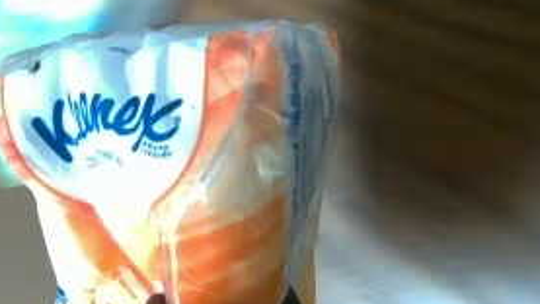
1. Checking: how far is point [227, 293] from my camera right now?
about 81 millimeters
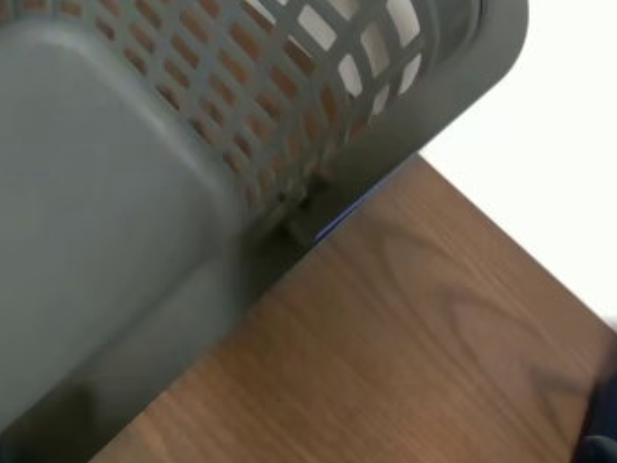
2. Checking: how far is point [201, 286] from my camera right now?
about 147 millimeters
